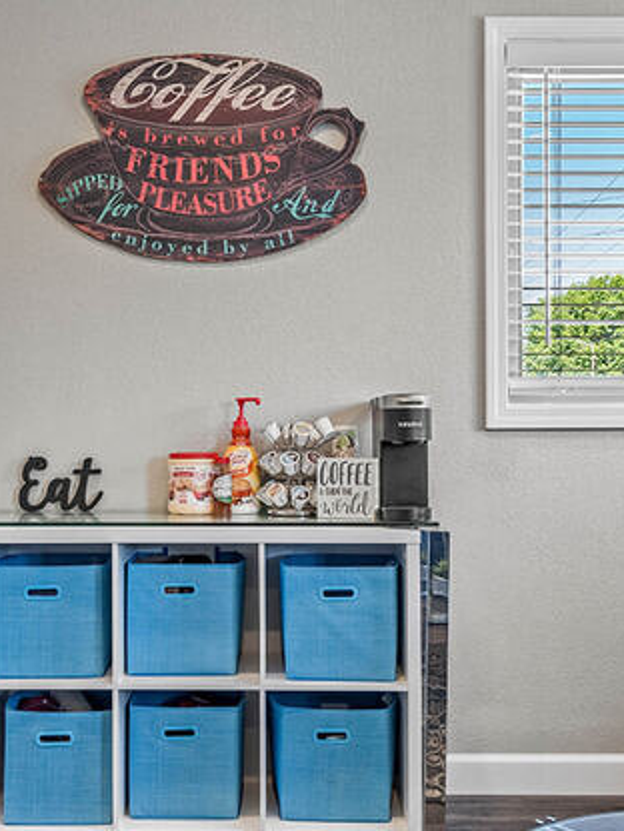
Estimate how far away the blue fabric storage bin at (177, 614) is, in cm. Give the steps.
Opposite edges: (184, 554), (184, 676)
Real size ~ 29.1 cm
Size in the image = 676 - 554 = 122 px
Focal length ~ 880 px
Distance = focal length * real size / size in the image = 880 * 29.1 / 122 = 209.9 cm
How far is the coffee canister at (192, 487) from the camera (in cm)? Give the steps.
Opposite edges: (192, 451), (192, 516)
Real size ~ 16.9 cm
Size in the image = 516 - 451 = 65 px
Distance = focal length * real size / size in the image = 880 * 16.9 / 65 = 228.8 cm
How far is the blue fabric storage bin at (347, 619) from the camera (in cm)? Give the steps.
Opposite edges: (339, 554), (339, 681)
Real size ~ 30.1 cm
Size in the image = 681 - 554 = 127 px
Distance = focal length * real size / size in the image = 880 * 30.1 / 127 = 208.6 cm
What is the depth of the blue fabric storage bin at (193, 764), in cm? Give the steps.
Opposite edges: (186, 692), (186, 820)
Real size ~ 30.5 cm
Size in the image = 820 - 692 = 128 px
Distance = focal length * real size / size in the image = 880 * 30.5 / 128 = 209.7 cm
